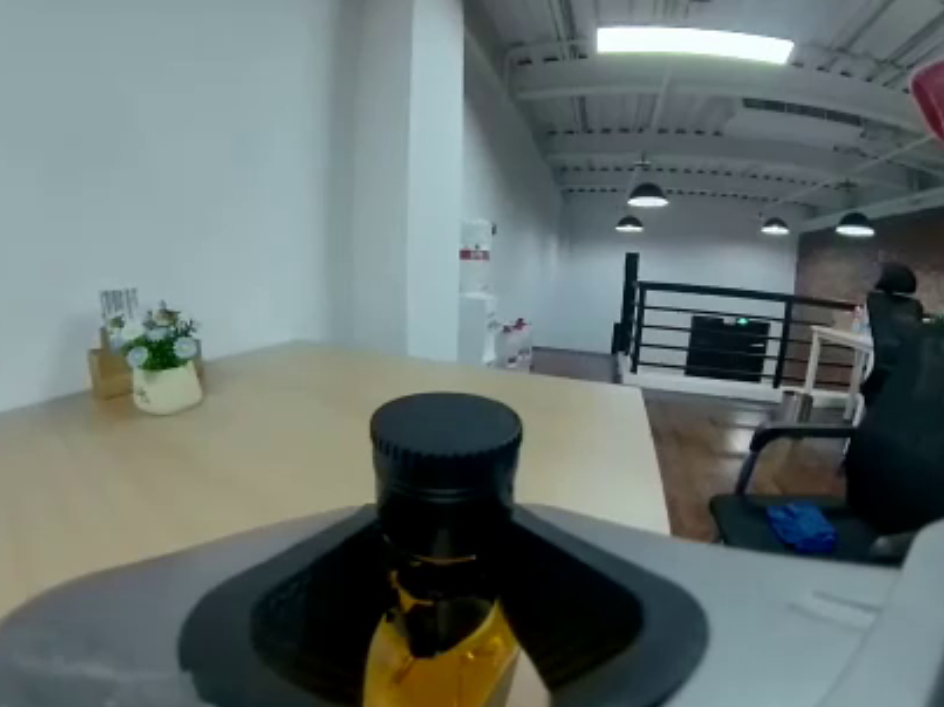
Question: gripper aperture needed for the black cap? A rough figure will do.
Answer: 36 mm

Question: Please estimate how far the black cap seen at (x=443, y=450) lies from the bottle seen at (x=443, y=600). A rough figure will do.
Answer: 51 mm

